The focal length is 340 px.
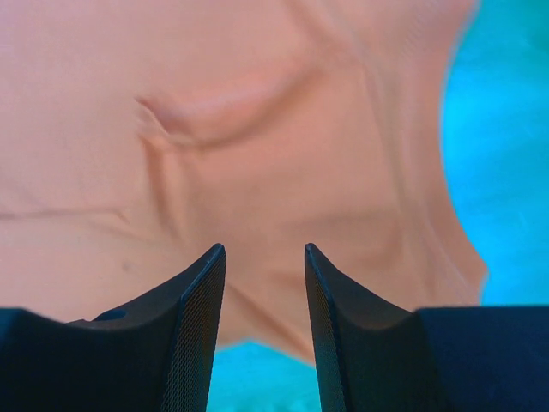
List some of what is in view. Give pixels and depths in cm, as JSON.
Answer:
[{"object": "wrinkled orange cloth", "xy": [257, 112], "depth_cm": 22.2}]

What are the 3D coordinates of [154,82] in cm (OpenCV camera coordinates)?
(-8.3, -8.5, 22.8)

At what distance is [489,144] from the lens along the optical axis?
20.8cm

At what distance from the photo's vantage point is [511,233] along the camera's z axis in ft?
0.696

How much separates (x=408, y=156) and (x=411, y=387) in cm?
19.4

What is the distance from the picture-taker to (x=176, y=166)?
0.761 ft

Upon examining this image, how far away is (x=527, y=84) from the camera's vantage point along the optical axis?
20.2 centimetres

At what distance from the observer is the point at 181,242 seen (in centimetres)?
23.5

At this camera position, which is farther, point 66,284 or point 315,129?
point 66,284

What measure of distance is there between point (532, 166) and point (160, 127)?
24.1 centimetres

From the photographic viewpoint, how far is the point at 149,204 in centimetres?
23.6

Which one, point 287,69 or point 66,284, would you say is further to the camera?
point 66,284

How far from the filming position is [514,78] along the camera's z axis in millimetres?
203

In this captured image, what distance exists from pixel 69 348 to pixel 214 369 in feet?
0.735

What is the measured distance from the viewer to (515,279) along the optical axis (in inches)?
8.46

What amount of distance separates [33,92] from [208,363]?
238 mm

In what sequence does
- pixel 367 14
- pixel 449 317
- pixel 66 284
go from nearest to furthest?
pixel 449 317
pixel 367 14
pixel 66 284

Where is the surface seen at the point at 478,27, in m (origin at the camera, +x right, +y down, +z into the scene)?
(0.122, -0.110, 0.202)
